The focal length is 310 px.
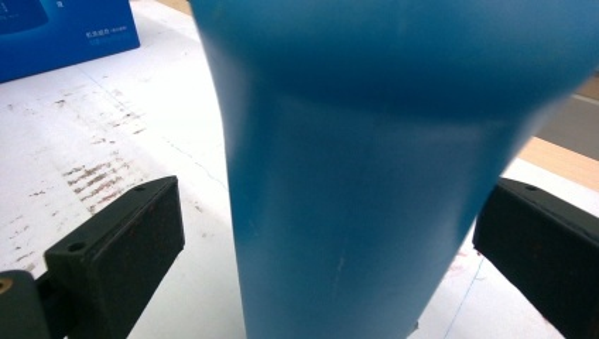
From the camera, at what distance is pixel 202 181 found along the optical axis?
0.751ft

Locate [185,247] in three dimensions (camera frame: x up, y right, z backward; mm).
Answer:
(-48, -69, -186)

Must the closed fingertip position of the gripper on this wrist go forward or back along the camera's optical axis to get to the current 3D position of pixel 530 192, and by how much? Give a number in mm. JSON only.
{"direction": "back", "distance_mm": 33}

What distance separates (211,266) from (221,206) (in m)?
0.045

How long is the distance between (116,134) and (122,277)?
0.789ft

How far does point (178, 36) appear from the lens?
44.8 centimetres

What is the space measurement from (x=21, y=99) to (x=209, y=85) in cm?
18.0

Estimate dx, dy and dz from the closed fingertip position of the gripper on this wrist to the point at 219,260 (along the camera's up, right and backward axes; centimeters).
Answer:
(-4.8, -5.6, -6.9)

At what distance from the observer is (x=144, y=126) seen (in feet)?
0.906

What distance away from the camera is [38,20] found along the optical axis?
317 millimetres

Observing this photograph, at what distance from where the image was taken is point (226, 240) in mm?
192

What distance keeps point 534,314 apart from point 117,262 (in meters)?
0.203

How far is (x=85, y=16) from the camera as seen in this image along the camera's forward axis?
0.345m

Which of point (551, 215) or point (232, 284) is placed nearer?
point (551, 215)

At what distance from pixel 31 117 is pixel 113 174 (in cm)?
12.6

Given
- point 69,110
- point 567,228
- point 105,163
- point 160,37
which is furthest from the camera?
point 160,37

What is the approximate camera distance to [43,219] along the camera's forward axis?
196mm

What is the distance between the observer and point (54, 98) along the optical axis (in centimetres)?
30.5

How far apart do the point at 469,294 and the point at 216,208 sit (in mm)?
164

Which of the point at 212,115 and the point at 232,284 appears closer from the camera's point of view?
the point at 232,284

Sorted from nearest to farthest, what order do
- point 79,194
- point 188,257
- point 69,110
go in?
point 188,257
point 79,194
point 69,110

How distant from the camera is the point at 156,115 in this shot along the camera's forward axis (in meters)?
0.291

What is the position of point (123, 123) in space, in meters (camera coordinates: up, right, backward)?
(0.041, -0.160, -0.278)

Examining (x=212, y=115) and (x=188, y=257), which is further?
(x=212, y=115)

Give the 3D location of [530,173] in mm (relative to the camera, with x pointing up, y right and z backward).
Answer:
(-3, 194, -255)

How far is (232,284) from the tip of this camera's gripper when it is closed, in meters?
0.094

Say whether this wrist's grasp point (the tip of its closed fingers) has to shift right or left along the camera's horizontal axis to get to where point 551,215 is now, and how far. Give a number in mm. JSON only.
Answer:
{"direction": "right", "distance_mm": 49}
